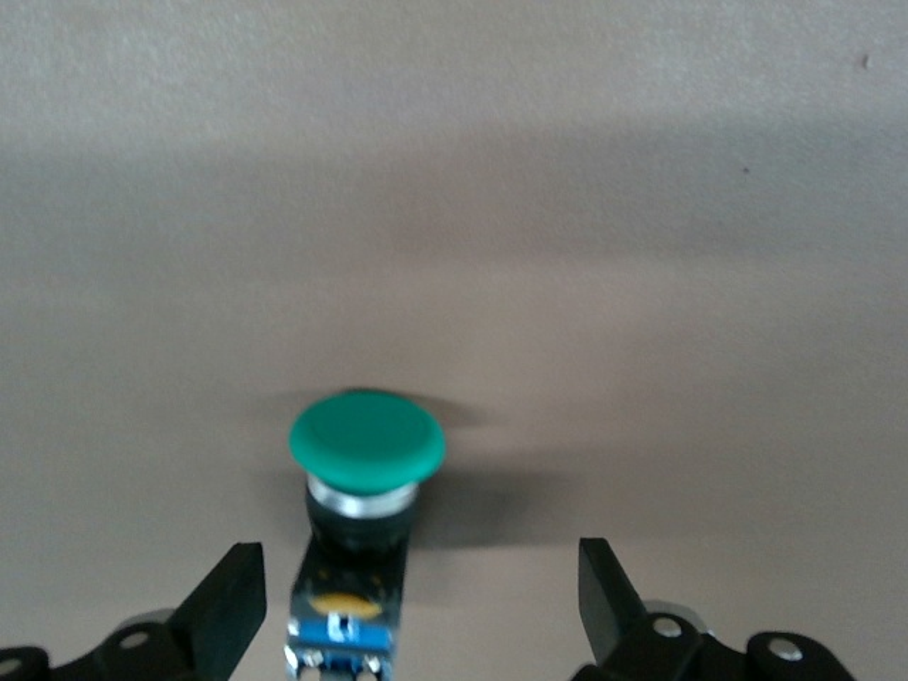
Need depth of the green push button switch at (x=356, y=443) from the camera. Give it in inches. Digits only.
5.3

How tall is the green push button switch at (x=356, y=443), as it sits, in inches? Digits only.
1.2

